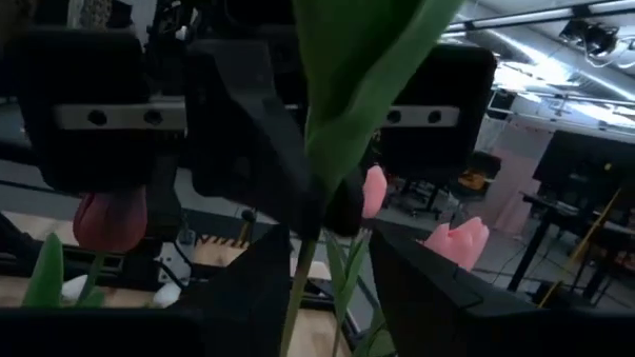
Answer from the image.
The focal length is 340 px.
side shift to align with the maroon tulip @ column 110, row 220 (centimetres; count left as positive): +9.9
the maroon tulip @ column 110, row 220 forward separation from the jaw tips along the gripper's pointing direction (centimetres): 4.3
